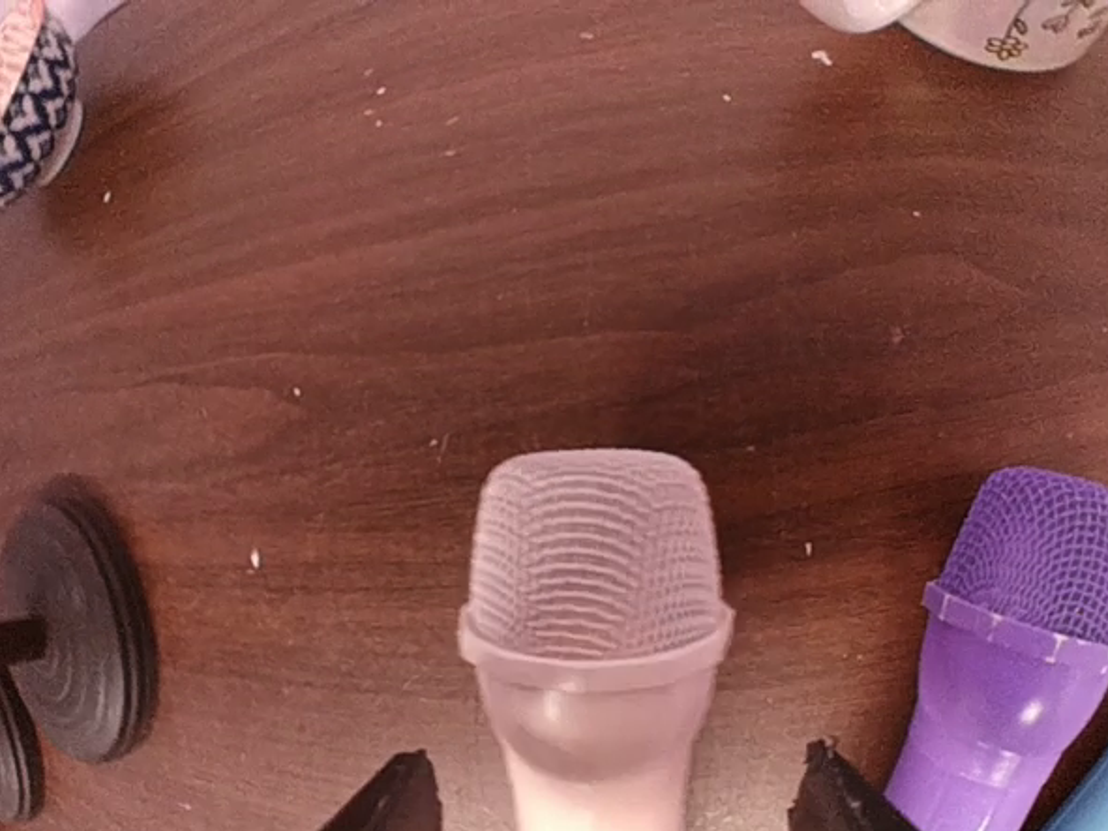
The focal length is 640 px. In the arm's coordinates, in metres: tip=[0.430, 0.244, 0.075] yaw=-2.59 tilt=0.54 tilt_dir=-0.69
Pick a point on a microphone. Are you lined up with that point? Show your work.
Microphone: at (1032, 601)
Going straight down, the gripper lands at: (661, 686)
Error right in the picture: about 0.076 m
Error up in the picture: about 0.025 m
Picture right, in the arm's axes = (cos(yaw), sin(yaw)) = (cos(-2.59), sin(-2.59)) = (-0.852, -0.524)
Picture up, in the arm's axes = (-sin(yaw), cos(yaw)) = (0.524, -0.852)
Move = error right * picture right + error up * picture up = 0.076 * (-0.852, -0.524) + 0.025 * (0.524, -0.852) = (-0.052, -0.061) m
Goal = tip + move = (0.430, 0.244) + (-0.052, -0.061) = (0.378, 0.183) m
Distance to move = sqrt((-0.052)^2 + (-0.061)^2) = 0.080 m
Lined up (within 0.02 m)? 0.080 >= 0.02, so no
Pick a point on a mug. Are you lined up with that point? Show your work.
Mug: at (1022, 36)
Going straight down, the gripper lands at: (661, 686)
Error right in the picture: about 0.107 m
Error up in the picture: about 0.162 m
Picture right, in the arm's axes = (cos(yaw), sin(yaw)) = (cos(-2.59), sin(-2.59)) = (-0.852, -0.524)
Picture up, in the arm's axes = (-sin(yaw), cos(yaw)) = (0.524, -0.852)
Move = error right * picture right + error up * picture up = 0.107 * (-0.852, -0.524) + 0.162 * (0.524, -0.852) = (-0.006, -0.194) m
Goal = tip + move = (0.430, 0.244) + (-0.006, -0.194) = (0.424, 0.050) m
Distance to move = sqrt((-0.006)^2 + (-0.194)^2) = 0.194 m
Lined up (within 0.02 m)? 0.194 >= 0.02, so no
